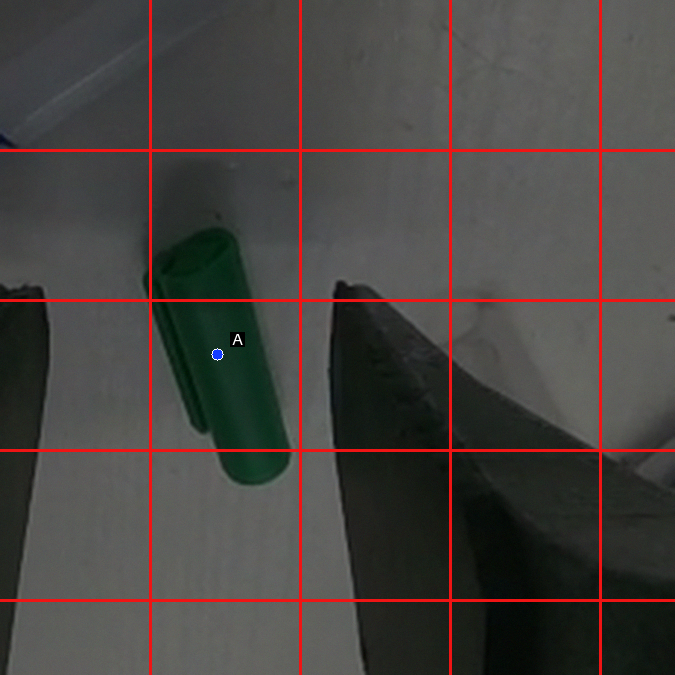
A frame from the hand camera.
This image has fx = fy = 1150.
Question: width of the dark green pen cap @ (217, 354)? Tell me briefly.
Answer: Measured across, the dark green pen cap @ (217, 354) comes to 0.015 meters.

